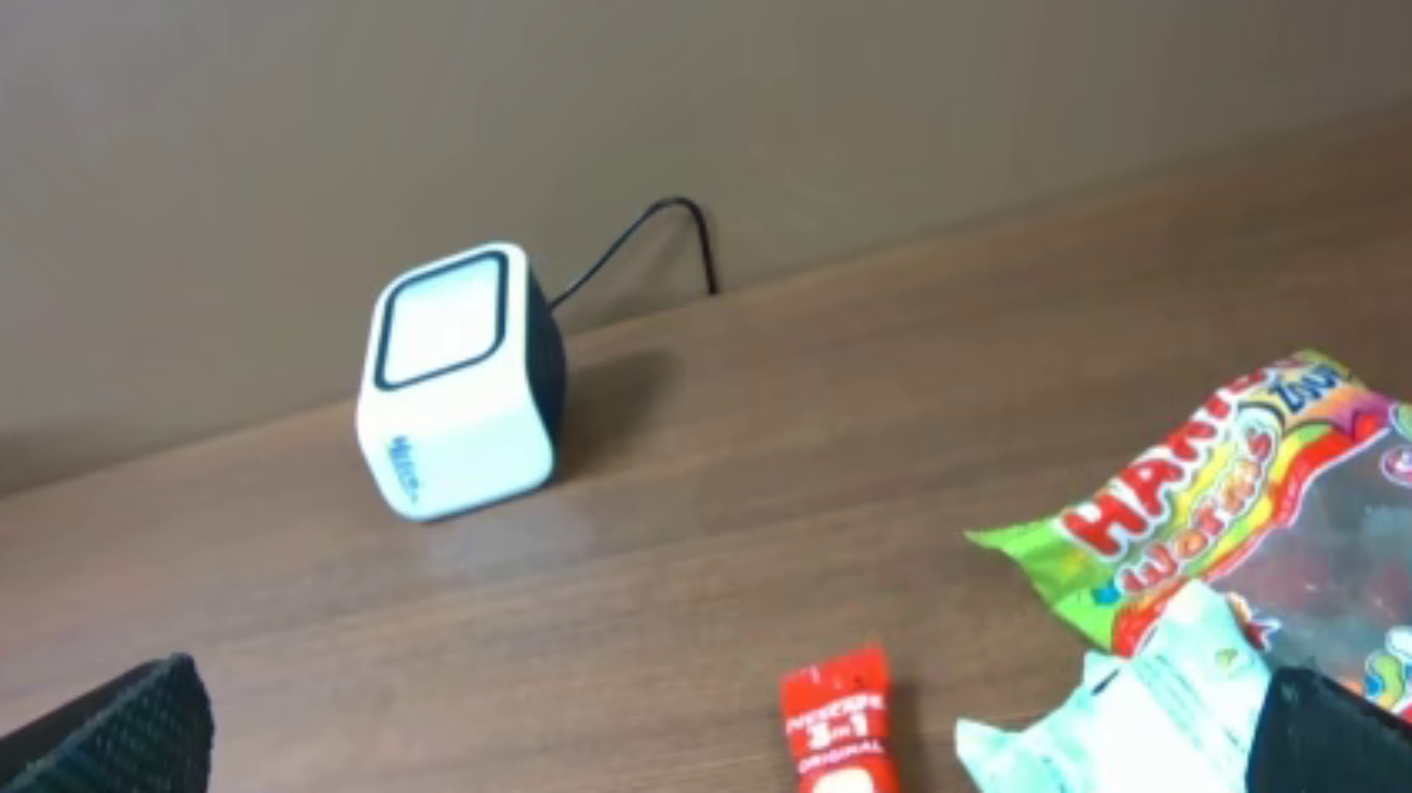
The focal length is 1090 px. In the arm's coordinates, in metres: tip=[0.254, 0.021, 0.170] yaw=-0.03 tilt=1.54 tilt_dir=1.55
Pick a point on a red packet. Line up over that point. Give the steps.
Red packet: pixel (831, 690)
Spot straight below the gripper: below the picture
Gap right in the picture: about -0.029 m
Gap up in the picture: about 0.173 m
Picture right, in the arm's axes = (cos(yaw), sin(yaw)) = (cos(-0.03), sin(-0.03)) = (1.000, -0.030)
Picture up, in the arm's axes = (-sin(yaw), cos(yaw)) = (0.030, 1.000)
Move = gap right * picture right + gap up * picture up = -0.029 * (1.000, -0.030) + 0.173 * (0.030, 1.000) = (-0.024, 0.174) m
Target = tip + move = (0.254, 0.021) + (-0.024, 0.174) = (0.230, 0.195) m
Length of the move = sqrt((-0.024)^2 + 0.174^2) = 0.176 m
Lined up already (within 0.02 m)? 0.176 >= 0.02, so no
